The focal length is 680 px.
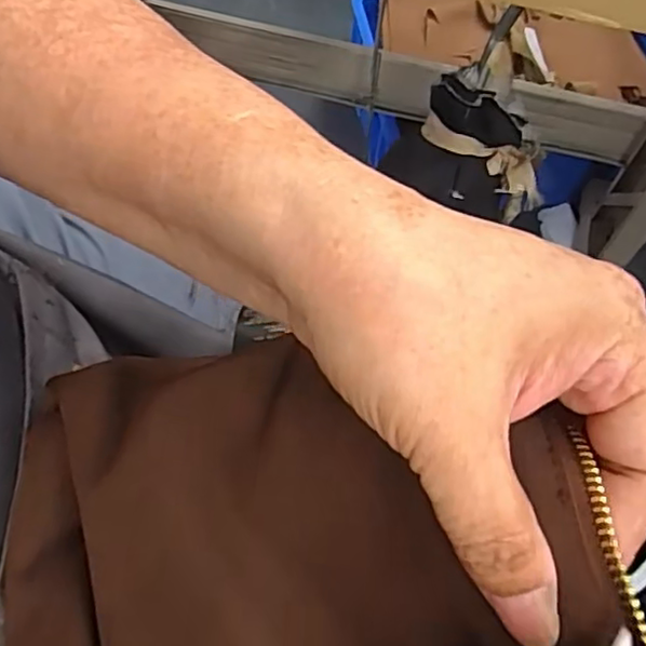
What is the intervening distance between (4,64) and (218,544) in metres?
0.165

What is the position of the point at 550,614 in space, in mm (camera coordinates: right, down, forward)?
(54, 67, 175)

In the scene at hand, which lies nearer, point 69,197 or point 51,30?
point 51,30

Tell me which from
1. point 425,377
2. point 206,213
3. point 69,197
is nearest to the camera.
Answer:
point 425,377

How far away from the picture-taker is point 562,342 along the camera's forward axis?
16.4 cm

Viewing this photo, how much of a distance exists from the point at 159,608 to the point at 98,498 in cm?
3.9

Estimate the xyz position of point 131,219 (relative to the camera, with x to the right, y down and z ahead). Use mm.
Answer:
(-60, -33, 209)

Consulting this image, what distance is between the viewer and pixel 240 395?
23.6 cm

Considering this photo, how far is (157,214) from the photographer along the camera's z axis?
0.196 metres

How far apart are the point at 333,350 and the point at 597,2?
30.3 cm

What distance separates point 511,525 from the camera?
0.543 ft

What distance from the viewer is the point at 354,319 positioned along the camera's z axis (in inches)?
6.16

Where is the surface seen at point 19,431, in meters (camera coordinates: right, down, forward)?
(-0.125, 0.043, 0.288)

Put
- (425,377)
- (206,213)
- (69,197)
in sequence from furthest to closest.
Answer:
(69,197) > (206,213) > (425,377)

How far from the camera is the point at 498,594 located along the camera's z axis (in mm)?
175

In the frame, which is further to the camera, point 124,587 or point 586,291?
point 124,587

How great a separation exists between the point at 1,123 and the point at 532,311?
170mm

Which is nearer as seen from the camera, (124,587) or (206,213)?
(206,213)

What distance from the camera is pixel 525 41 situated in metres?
0.985

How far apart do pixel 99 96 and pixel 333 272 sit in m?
0.091

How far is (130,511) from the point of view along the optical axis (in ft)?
0.762

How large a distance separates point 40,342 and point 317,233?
0.210m

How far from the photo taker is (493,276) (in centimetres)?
16.0
